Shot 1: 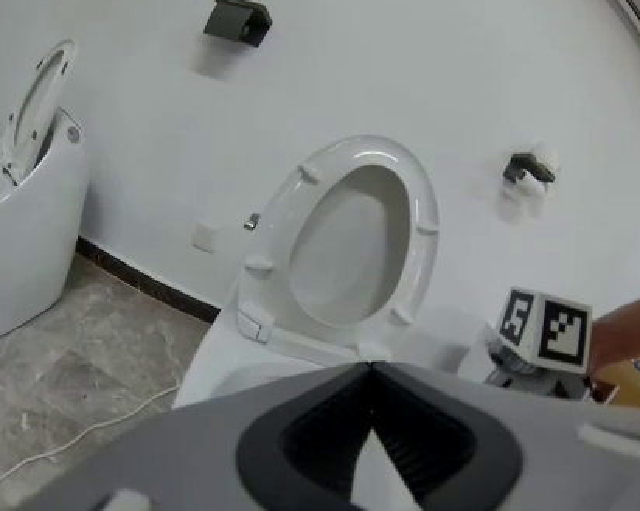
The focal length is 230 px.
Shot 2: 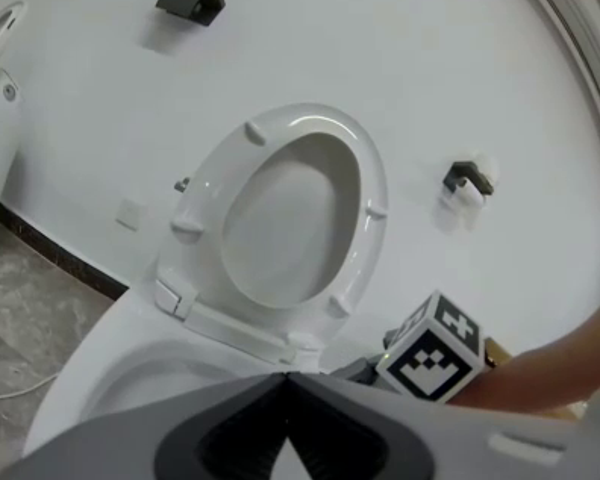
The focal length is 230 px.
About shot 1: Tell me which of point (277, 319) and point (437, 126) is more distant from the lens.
point (437, 126)
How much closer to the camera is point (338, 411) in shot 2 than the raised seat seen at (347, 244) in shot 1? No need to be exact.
41 cm
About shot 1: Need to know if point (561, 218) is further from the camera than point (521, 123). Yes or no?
yes
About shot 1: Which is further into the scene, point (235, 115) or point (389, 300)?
point (235, 115)
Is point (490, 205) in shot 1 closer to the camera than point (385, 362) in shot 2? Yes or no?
no
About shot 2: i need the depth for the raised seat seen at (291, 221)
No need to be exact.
43 cm
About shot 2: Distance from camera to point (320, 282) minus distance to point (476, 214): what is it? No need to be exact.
-45 cm
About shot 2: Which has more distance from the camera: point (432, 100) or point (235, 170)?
point (432, 100)
